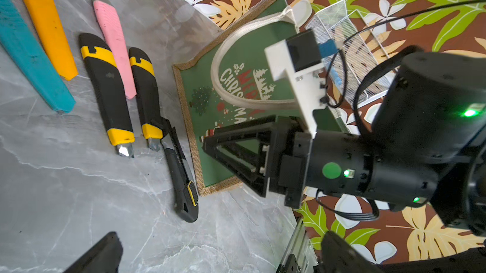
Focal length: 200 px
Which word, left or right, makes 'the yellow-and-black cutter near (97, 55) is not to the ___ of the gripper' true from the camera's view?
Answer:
Right
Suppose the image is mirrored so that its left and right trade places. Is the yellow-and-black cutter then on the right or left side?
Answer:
Right
